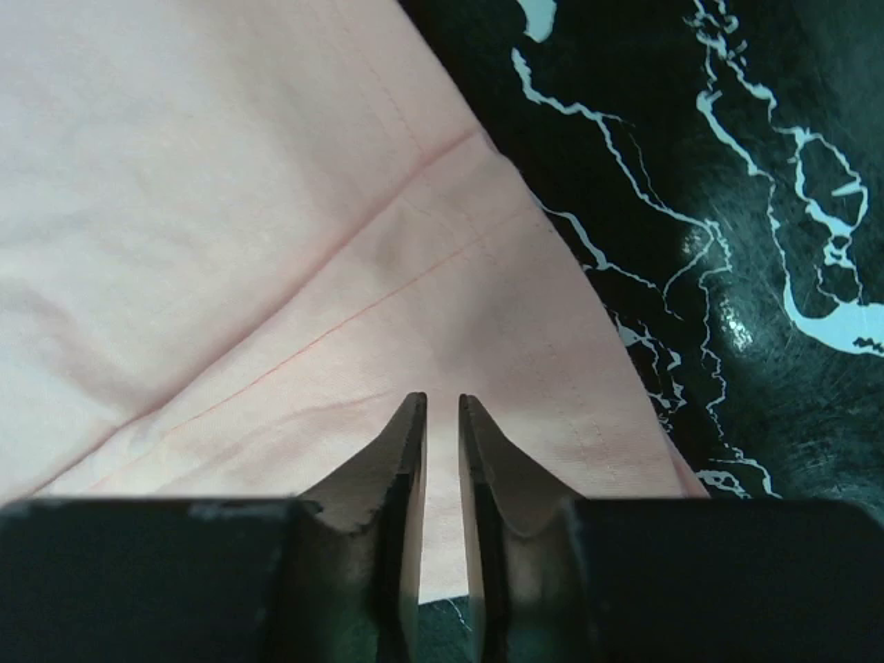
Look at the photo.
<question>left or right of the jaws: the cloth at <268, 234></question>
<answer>Left.</answer>
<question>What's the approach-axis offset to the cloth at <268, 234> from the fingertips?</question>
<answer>5.2 centimetres more.</answer>
